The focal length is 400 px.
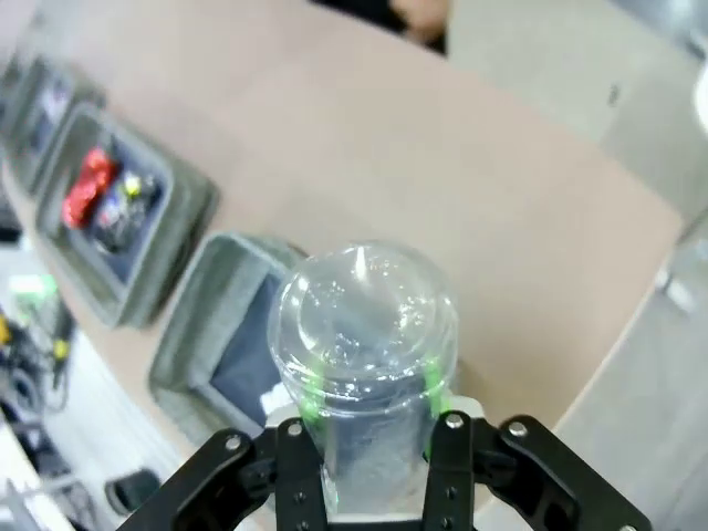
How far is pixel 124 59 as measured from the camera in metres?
0.586

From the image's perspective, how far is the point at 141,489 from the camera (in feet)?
2.067

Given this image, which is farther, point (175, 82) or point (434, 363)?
point (175, 82)

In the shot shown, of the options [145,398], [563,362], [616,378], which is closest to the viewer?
[563,362]

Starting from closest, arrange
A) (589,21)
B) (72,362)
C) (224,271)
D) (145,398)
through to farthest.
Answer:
(224,271) → (145,398) → (72,362) → (589,21)

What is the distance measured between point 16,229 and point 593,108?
8.550 feet

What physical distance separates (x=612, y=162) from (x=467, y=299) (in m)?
0.214

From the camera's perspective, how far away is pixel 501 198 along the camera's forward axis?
383 millimetres

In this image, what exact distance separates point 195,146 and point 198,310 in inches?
9.15

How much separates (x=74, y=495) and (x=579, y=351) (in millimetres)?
1154

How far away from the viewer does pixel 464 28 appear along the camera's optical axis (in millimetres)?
1295

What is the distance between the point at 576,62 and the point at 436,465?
1.554 m

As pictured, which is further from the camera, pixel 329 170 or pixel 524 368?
pixel 329 170

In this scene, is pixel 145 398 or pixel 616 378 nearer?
pixel 145 398

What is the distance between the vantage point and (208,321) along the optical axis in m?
0.447

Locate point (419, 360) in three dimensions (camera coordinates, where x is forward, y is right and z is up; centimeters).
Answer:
(9.8, 1.7, -2.1)

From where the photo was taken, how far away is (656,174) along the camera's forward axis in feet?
3.457

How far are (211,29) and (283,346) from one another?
61.0cm

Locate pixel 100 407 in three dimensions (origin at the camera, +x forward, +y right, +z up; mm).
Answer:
(730, -544, -288)

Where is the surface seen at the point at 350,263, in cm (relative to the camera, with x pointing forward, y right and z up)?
(11.3, 0.0, 0.3)

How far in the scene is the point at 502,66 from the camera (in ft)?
4.073

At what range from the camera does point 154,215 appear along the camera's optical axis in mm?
510

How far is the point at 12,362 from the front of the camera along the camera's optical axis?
848 mm
